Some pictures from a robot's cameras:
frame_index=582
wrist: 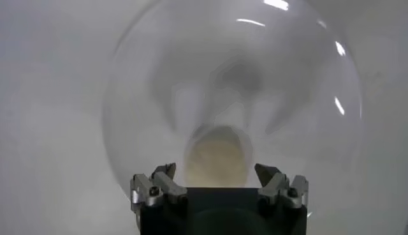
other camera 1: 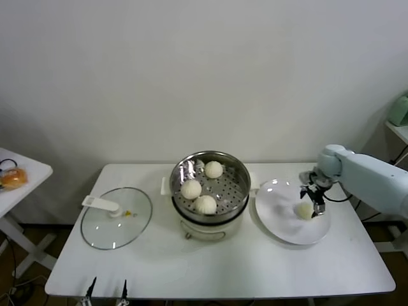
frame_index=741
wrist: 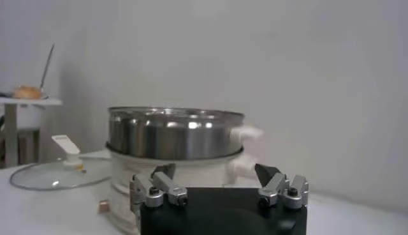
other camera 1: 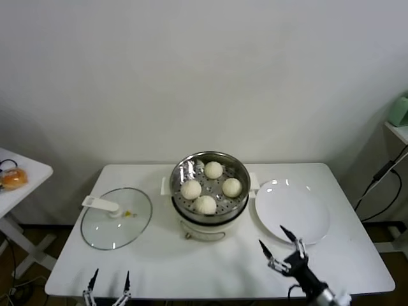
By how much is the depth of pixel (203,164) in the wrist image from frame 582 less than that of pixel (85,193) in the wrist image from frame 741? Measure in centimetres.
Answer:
25.1 centimeters
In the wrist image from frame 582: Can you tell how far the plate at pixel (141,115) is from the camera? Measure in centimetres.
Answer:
25.8 centimeters
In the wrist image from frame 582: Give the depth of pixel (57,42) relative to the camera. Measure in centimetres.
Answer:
25.1 centimeters
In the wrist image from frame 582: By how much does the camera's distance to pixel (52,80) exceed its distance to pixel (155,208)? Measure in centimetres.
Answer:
11.3 centimeters
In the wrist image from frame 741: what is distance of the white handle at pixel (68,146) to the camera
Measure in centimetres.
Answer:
67.3 centimeters
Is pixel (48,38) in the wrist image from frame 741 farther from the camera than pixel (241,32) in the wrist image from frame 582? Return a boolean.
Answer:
True
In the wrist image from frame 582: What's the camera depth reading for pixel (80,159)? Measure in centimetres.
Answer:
26.8 centimeters
